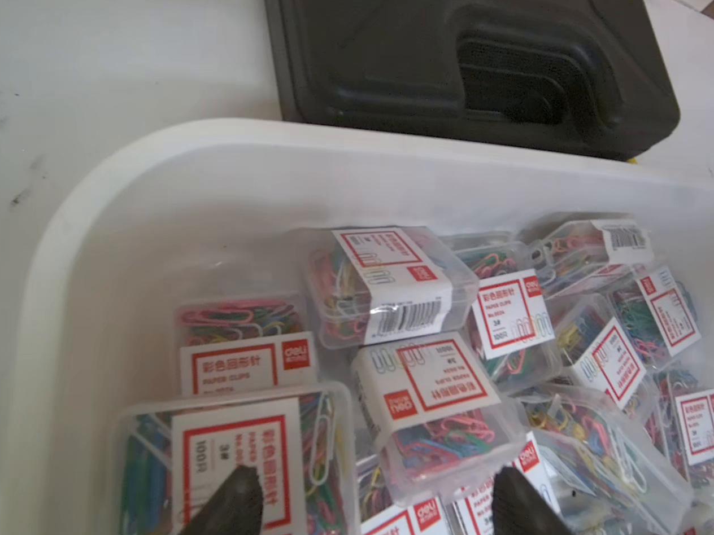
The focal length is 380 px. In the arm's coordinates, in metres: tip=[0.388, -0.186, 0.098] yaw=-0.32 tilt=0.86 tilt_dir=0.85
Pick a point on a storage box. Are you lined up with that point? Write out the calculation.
Storage box: at (202, 133)
Going straight down, the gripper lands at: (345, 471)
Error right in the picture ≈ -0.052 m
Error up in the picture ≈ 0.089 m
Picture right, in the arm's axes = (cos(yaw), sin(yaw)) = (cos(-0.32), sin(-0.32)) = (0.949, -0.315)
Picture up, in the arm's axes = (-sin(yaw), cos(yaw)) = (0.315, 0.949)
Move = error right * picture right + error up * picture up = -0.052 * (0.949, -0.315) + 0.089 * (0.315, 0.949) = (-0.021, 0.101) m
New position = tip + move = (0.388, -0.186) + (-0.021, 0.101) = (0.367, -0.085) m
Distance to move = sqrt((-0.021)^2 + 0.101^2) = 0.103 m
Lined up (within 0.02 m)? 0.103 >= 0.02, so no
